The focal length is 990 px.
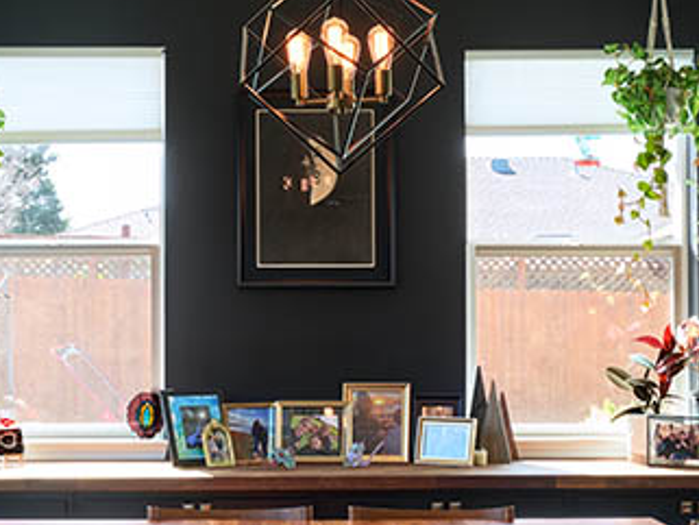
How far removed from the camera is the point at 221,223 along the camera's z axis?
4.31 metres

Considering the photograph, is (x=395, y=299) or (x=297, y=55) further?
(x=395, y=299)

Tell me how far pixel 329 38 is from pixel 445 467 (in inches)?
88.0

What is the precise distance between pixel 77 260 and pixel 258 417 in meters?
1.09

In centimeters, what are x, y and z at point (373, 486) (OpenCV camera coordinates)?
(9, 87, 381)

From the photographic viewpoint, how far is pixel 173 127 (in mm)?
4327

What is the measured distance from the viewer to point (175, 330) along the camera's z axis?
14.0ft

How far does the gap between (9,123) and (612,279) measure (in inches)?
110

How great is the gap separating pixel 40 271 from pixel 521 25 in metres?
2.39

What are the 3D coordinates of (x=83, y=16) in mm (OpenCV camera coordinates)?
(-1163, -1076, 4339)

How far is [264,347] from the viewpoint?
14.1 ft

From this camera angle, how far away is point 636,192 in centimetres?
452

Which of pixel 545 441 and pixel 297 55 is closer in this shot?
pixel 297 55

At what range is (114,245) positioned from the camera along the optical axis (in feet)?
14.4

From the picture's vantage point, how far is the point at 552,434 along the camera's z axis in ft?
14.5

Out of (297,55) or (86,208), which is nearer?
(297,55)

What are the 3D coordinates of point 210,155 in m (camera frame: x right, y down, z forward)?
(-0.61, -0.46, 4.33)

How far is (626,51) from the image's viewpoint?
443 centimetres

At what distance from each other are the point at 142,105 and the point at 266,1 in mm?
716

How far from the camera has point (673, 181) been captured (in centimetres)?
456

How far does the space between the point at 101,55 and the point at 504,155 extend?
1.85 m
